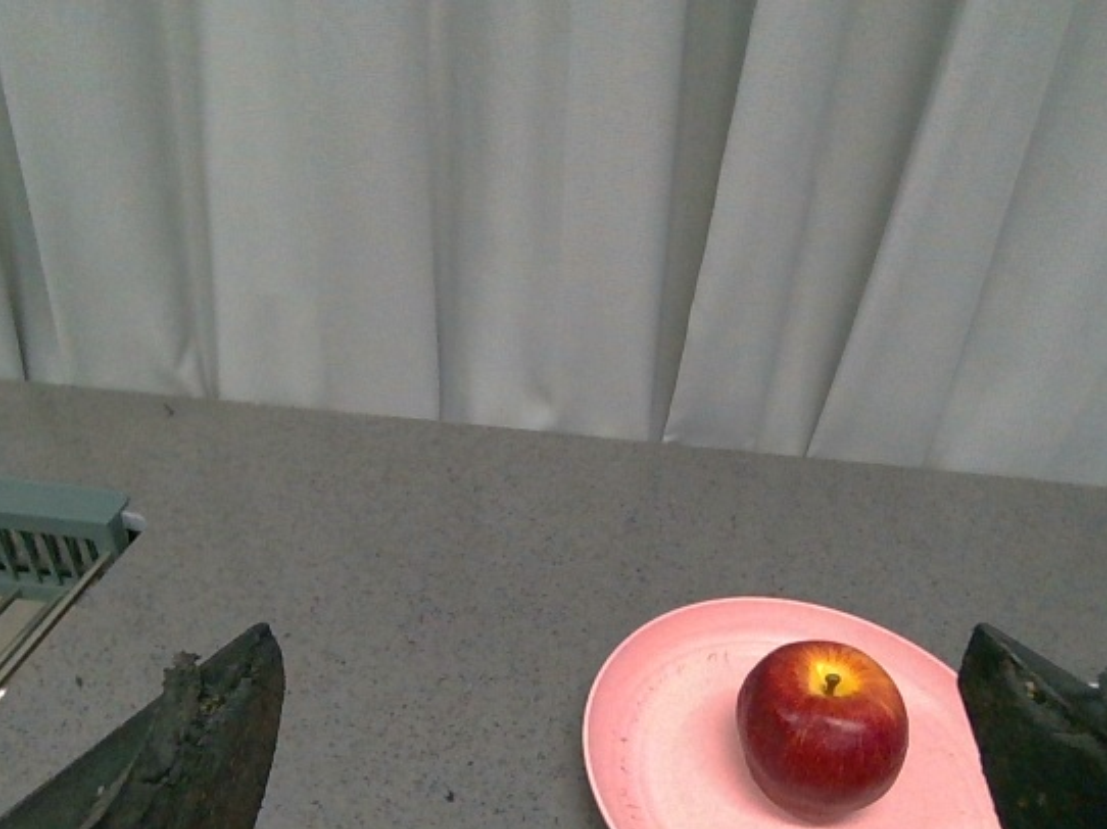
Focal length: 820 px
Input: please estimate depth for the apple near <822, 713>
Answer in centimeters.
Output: Roughly 36.8cm
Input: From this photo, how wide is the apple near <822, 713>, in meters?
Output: Roughly 0.077m
